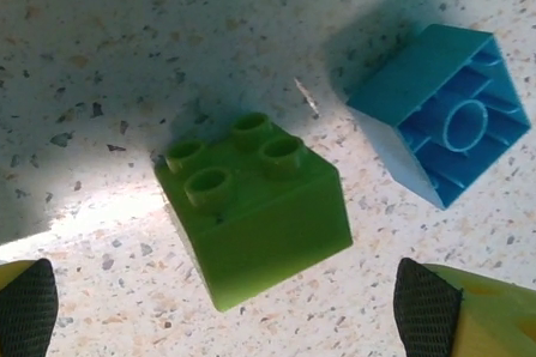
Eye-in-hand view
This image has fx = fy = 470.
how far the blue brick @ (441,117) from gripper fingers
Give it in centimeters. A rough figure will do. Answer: 6
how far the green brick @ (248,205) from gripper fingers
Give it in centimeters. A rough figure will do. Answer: 2
